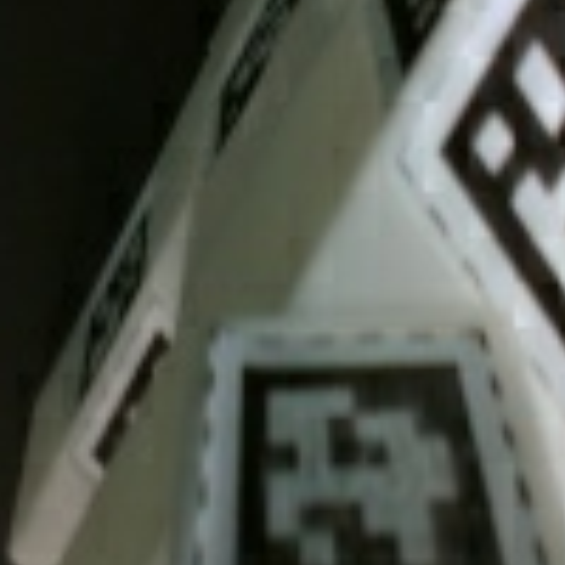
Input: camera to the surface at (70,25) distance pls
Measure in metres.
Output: About 0.178 metres.
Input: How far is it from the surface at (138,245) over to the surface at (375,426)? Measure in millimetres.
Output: The distance is about 103 millimetres.
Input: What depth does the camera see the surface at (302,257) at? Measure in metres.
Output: The depth is 0.087 metres.
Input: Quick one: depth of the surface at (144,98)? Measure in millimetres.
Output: Roughly 181 millimetres from the viewpoint.
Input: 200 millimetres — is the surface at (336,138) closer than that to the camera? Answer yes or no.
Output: yes
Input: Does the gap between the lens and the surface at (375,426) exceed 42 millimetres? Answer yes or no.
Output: yes
